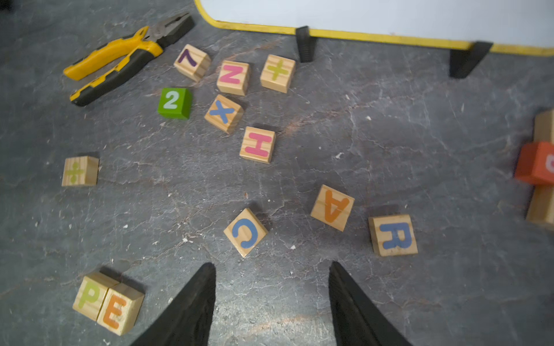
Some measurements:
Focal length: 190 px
(1) Quick one: lateral offset from the jaws to the block at (331,207) in cm? Roughly is fine. Write numbers in words.
Solution: Right five centimetres
(2) How far should the end effector advance along its axis to be level with the block at (331,207) in cm? Roughly is fine. Write numbers in words.
Solution: Eight centimetres
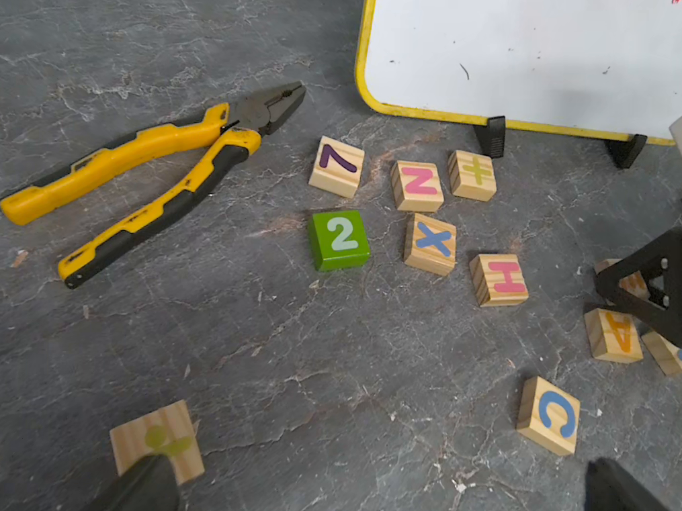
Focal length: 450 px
(3) Quick one: lateral offset from the jaws to the block in cm? Roughly is fine. Write numbers in words.
Solution: Right sixteen centimetres
(4) How far should the end effector advance along its axis to be level with the block in cm? Roughly is fine. Write numbers in words.
Solution: Seventeen centimetres
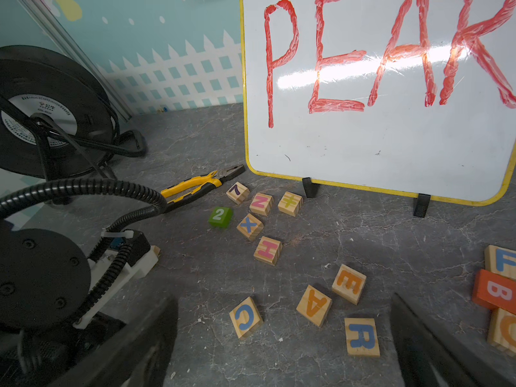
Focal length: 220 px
(5) Quick one: lateral offset from the jaws to the block at (314,305) in cm? Roughly is fine. Write numbers in words.
Solution: Right three centimetres
(6) How far should the end effector advance along its axis to be level with the block at (314,305) in cm? Roughly is fine. Write numbers in words.
Solution: Ten centimetres
